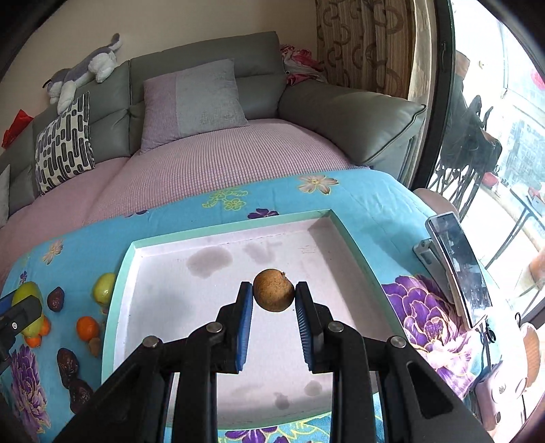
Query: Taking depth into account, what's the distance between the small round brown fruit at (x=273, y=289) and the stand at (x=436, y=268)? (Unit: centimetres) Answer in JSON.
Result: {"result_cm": 25.7}
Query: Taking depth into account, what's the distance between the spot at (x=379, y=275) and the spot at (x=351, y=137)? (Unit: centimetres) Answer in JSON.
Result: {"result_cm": 40.6}
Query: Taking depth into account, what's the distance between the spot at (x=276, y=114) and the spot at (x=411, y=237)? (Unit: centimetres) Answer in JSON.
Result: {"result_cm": 80.3}
